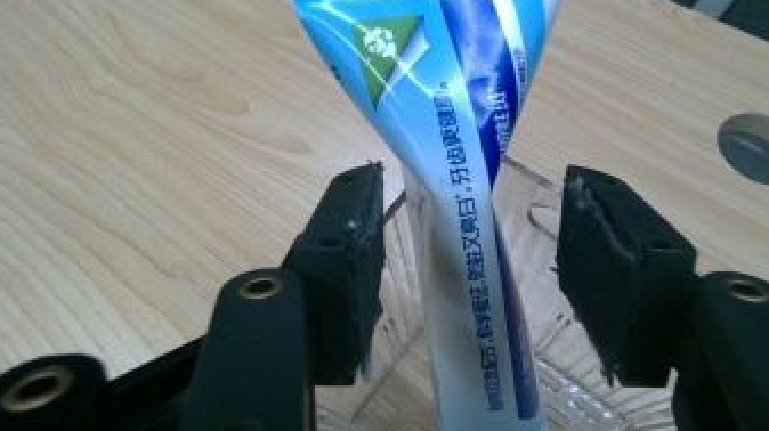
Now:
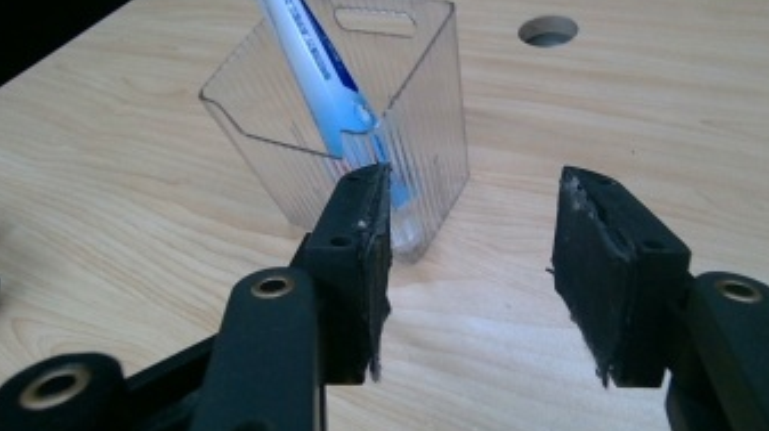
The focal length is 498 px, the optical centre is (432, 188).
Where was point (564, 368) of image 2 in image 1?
out of view
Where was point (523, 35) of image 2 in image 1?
[721, 139]
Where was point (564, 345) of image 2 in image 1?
out of view
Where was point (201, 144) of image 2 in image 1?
[217, 203]
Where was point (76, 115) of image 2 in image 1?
[33, 68]
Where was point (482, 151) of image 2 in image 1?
hidden
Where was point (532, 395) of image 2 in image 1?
out of view
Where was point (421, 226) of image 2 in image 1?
out of view
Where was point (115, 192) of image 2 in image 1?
[76, 260]
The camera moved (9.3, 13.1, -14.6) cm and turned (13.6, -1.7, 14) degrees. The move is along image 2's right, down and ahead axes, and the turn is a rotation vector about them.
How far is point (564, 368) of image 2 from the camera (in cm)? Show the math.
In image 1: out of view, so can't triangulate
Depth: about 23.1 cm
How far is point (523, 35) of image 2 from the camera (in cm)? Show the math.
In image 1: (721, 139)
Lens distortion: small
Corrected for the turn = (721, 139) rotated by (-13.6, 1.7, -14) degrees = (731, 186)
Parallax in x = 731 - 523 = 208 px
Pixels from centre = 731 - 432 = 299 px
Depth = (focal length * move right - pixels from centre * move ahead) / parallax = (498 * 9.3 - 299 * (-14.6)) / 208 = (4631.4 - (-4365.4)) / 208 = 8996.8 / 208 = 43.3 cm
